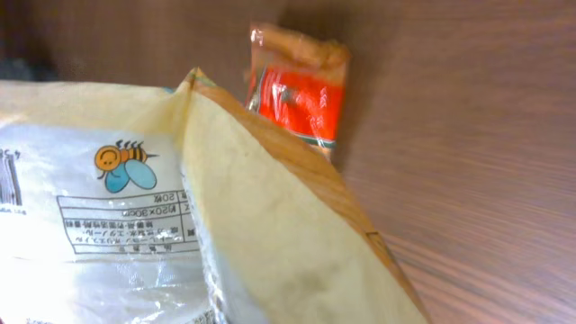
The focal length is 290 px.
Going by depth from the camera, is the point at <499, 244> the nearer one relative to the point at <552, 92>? no
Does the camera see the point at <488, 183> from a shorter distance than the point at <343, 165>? yes
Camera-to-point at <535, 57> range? The camera is 15.0cm from the point at <535, 57>.
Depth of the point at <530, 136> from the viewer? Roughly 15.6cm.
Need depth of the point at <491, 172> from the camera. Around 16.9cm.
